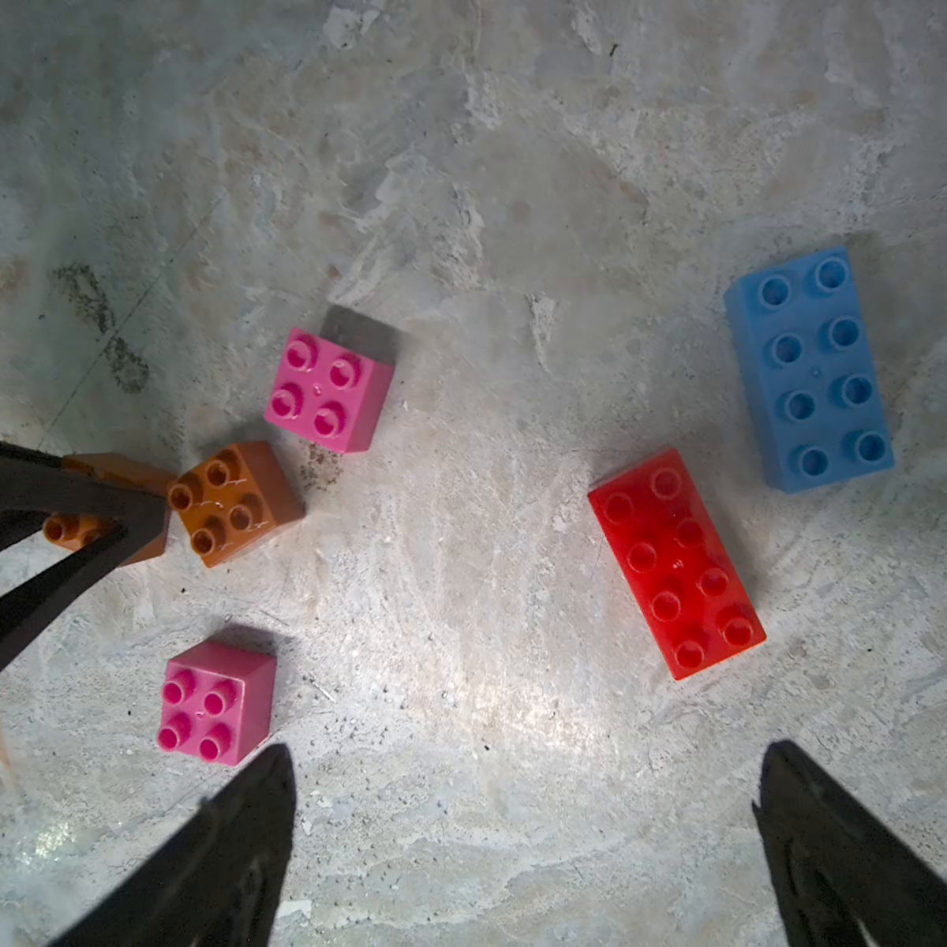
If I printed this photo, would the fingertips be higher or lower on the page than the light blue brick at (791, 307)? lower
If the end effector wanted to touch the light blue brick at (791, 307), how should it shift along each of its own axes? right 7.8 cm, up 5.7 cm, forward 9.6 cm
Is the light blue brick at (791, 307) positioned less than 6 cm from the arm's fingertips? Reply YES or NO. NO
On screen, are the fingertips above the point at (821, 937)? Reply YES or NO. YES
